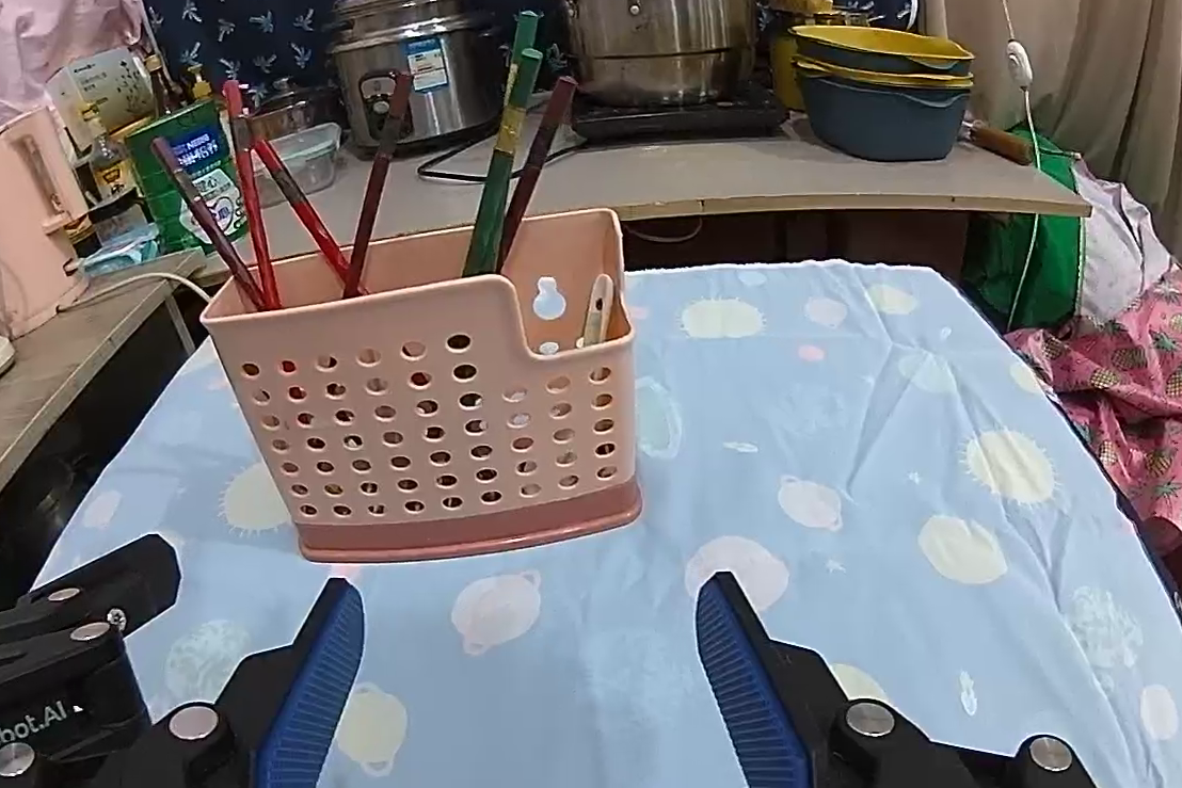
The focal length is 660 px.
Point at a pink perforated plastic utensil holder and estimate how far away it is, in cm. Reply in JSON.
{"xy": [410, 418], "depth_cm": 28.3}
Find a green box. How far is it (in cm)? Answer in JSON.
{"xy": [191, 129], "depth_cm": 65.1}
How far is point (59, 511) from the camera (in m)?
0.580
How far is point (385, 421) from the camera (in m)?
0.284
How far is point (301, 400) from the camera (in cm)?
27.9
